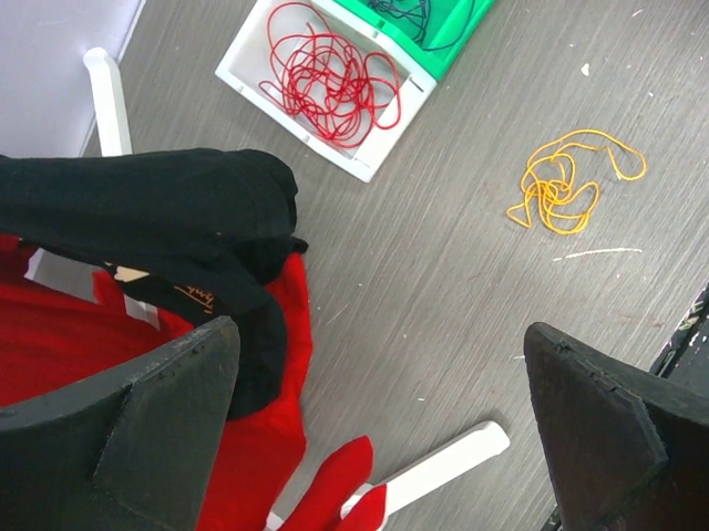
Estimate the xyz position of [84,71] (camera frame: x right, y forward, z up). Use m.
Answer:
(-0.336, 0.620, 0.243)

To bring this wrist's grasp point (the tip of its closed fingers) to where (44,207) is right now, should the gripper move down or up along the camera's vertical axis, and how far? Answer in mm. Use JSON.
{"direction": "up", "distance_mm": 44}

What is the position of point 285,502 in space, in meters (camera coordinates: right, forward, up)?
(-0.081, 0.567, -0.280)

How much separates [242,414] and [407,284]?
229 mm

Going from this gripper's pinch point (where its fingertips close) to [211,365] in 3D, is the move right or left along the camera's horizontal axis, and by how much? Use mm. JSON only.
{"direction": "left", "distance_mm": 45}

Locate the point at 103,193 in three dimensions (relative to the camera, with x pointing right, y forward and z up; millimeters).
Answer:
(-115, 228, 34)

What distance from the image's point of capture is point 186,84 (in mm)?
592

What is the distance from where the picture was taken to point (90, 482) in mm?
77

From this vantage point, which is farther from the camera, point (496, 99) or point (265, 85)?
point (265, 85)

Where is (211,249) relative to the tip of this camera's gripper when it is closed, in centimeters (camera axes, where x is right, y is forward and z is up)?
(-10.2, 17.4, 2.9)

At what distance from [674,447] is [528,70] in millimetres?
464

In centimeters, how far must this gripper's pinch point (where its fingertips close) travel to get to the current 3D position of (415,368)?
37.4

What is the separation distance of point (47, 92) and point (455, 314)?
0.548 metres

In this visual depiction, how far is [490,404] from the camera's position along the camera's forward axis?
0.482m

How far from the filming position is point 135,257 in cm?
28.9

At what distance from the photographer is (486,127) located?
0.473m

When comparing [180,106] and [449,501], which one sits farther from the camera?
[180,106]

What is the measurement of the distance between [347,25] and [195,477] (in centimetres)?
42.1

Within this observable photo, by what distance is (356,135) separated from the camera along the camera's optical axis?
20.13 inches

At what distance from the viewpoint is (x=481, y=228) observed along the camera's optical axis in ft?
1.570

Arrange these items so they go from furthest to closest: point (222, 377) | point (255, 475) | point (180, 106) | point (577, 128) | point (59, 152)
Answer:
point (59, 152) > point (180, 106) > point (577, 128) > point (255, 475) > point (222, 377)

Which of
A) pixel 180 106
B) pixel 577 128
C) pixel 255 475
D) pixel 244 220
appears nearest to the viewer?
pixel 244 220

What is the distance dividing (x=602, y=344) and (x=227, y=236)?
1.187 ft

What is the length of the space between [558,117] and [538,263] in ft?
0.469

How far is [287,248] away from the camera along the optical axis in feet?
1.726

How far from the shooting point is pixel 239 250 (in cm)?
53.9

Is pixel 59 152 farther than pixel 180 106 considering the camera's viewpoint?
Yes
